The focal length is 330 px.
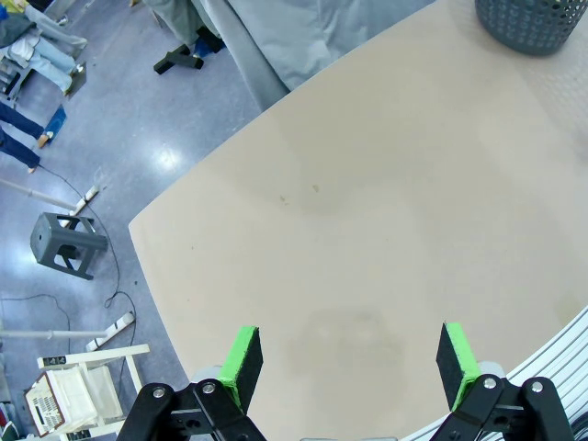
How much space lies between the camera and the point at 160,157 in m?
1.825

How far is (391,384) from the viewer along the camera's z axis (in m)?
0.428

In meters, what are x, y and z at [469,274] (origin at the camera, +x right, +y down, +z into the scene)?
(0.247, 0.068, 0.420)

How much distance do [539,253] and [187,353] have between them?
597 millimetres

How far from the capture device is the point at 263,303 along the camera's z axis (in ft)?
1.697

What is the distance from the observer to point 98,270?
1853 mm

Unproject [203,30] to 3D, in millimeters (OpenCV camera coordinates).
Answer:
(-588, -1267, 1851)

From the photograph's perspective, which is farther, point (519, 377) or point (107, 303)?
point (107, 303)

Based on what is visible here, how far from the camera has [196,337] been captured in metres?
0.547

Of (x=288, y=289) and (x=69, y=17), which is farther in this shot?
(x=69, y=17)

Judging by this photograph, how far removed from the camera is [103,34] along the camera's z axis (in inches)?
98.33

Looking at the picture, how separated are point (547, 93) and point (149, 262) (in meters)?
0.796

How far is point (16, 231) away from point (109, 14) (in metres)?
2.382

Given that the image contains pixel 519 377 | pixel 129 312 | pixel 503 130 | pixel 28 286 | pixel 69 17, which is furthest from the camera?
pixel 69 17

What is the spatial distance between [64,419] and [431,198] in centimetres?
153.4

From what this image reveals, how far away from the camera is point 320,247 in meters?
0.503

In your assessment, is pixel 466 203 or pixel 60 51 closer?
pixel 466 203

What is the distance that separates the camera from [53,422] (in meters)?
1.052

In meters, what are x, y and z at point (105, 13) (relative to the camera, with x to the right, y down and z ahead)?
(-2.028, -2.283, 2.633)

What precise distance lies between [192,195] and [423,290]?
17.04 inches

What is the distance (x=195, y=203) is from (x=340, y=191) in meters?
0.269

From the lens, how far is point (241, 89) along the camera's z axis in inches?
67.74

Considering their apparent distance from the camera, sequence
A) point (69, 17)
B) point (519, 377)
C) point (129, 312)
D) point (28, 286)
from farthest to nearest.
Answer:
point (69, 17) > point (28, 286) > point (129, 312) > point (519, 377)
